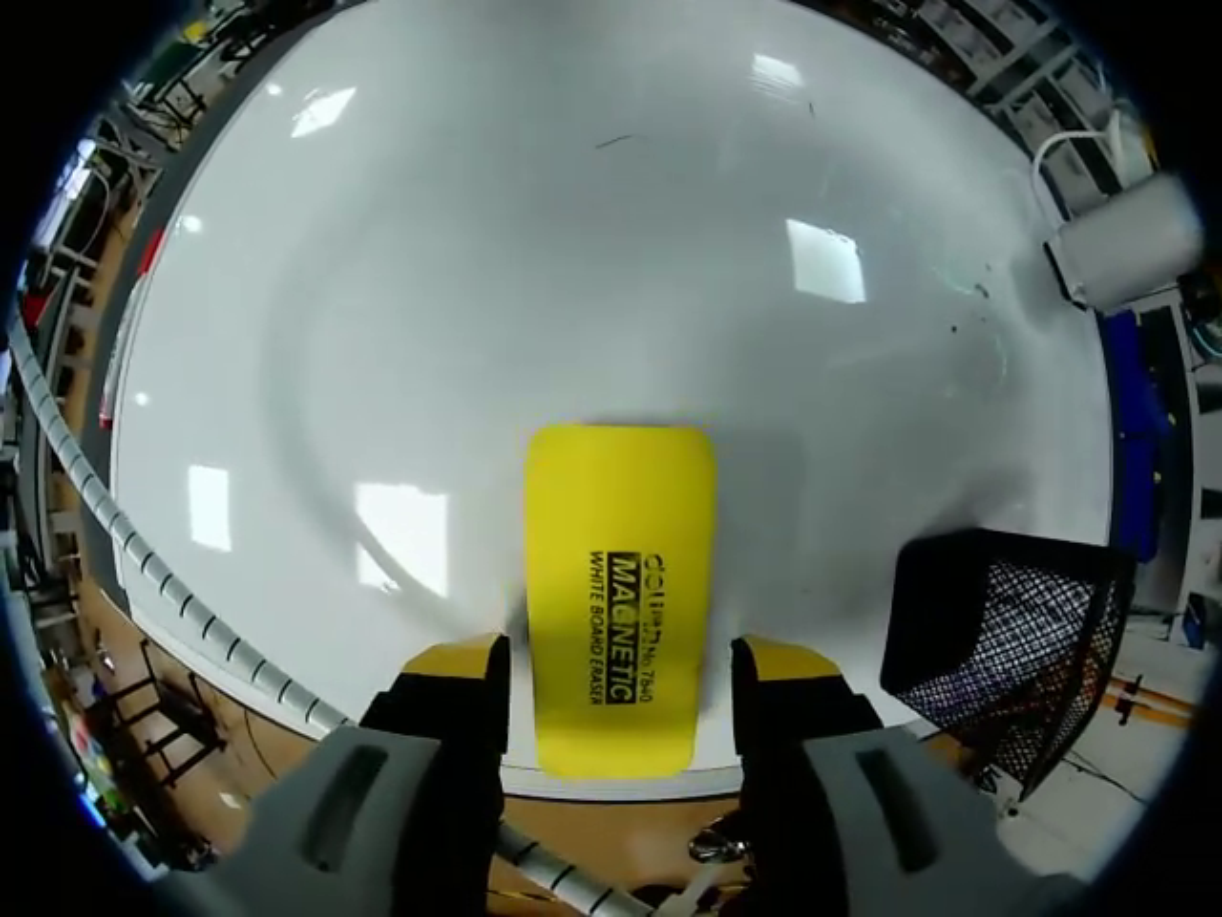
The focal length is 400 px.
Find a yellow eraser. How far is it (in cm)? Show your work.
Pixel: (621, 497)
Endpoints: (527, 601), (707, 601)
Span in the image = 707 − 527 = 180 px
True span ≈ 4.8 cm
Distance from the camera = focal length × true span ÷ span in the image = 400 × 4.8 ÷ 180 = 10.7 cm
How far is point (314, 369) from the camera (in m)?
0.119
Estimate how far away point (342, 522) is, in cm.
12.0
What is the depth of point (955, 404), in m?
0.142
